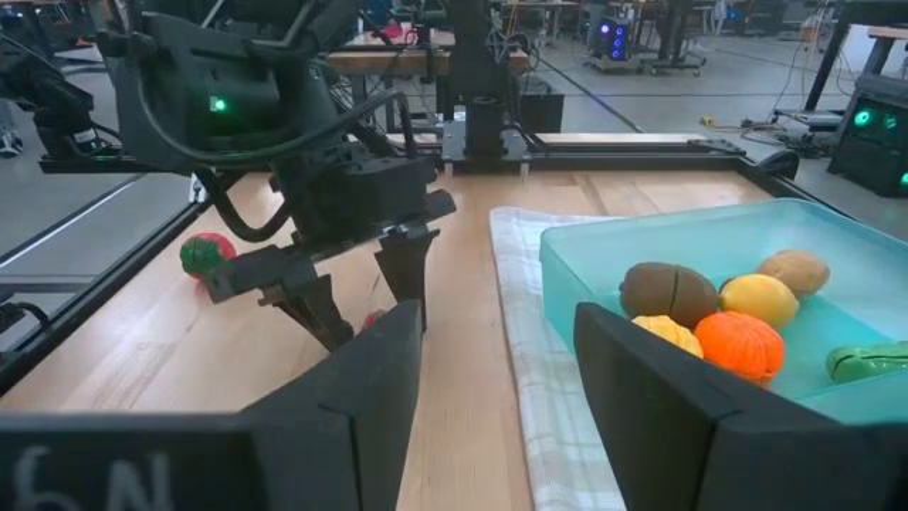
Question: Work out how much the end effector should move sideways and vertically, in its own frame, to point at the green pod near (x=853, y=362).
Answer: right: 232mm and down: 105mm

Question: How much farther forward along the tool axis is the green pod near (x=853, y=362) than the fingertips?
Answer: roughly 138mm

